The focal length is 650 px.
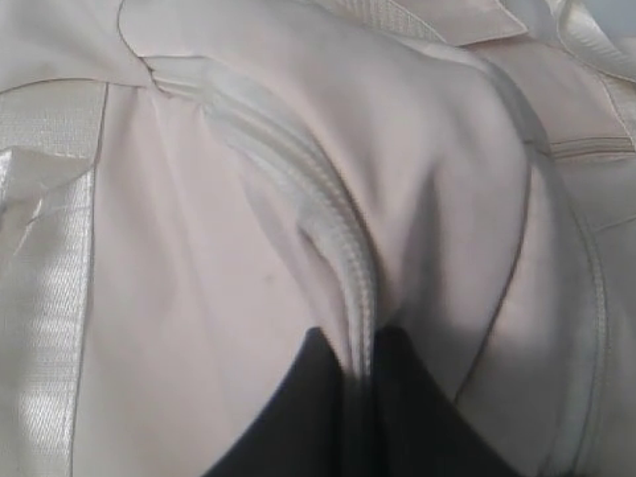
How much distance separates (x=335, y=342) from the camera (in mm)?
107

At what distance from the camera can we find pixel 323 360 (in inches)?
3.97

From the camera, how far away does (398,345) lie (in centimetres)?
10.6

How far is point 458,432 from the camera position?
0.081 m

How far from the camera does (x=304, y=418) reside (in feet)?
0.280

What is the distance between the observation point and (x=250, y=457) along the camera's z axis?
77mm

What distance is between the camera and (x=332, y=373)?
0.320 ft
